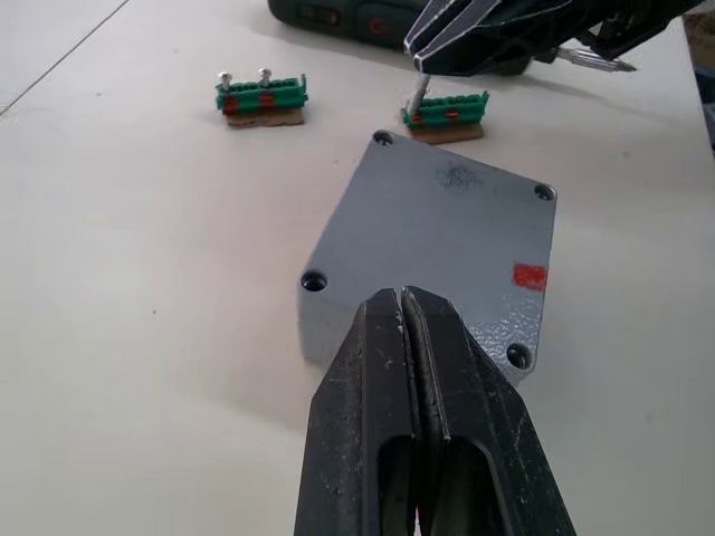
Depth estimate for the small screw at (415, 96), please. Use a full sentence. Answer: From the lens, the small screw at (415, 96) is about 0.238 m away.
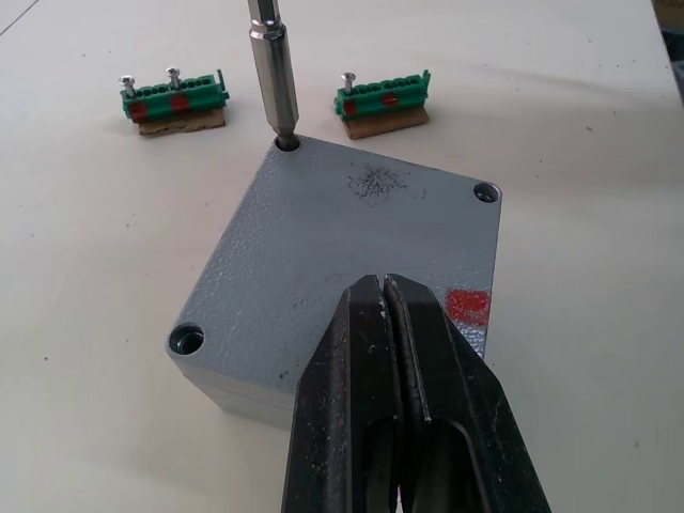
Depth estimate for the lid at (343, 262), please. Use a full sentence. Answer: From the lens, the lid at (343, 262) is about 0.111 m away.
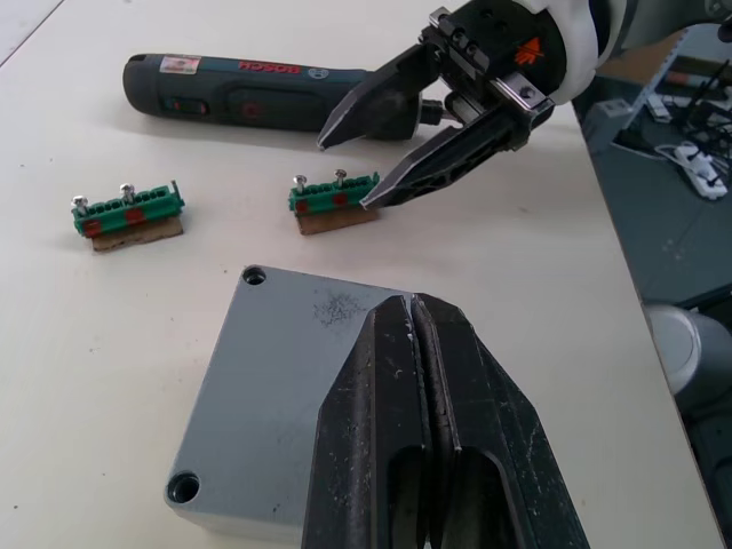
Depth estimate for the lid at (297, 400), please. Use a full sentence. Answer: From the lens, the lid at (297, 400) is about 0.130 m away.
